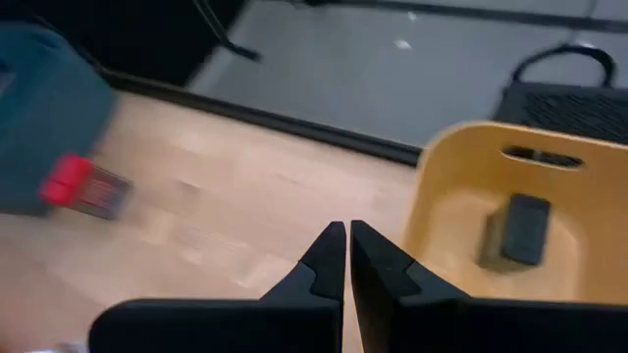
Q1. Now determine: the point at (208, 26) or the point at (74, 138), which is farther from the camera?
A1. The point at (208, 26), by depth.

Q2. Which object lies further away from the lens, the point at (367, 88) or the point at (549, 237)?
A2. the point at (367, 88)

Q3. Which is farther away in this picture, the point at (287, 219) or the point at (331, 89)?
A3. The point at (331, 89), it's more distant.

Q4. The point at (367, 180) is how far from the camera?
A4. Estimated at 38.5 cm.

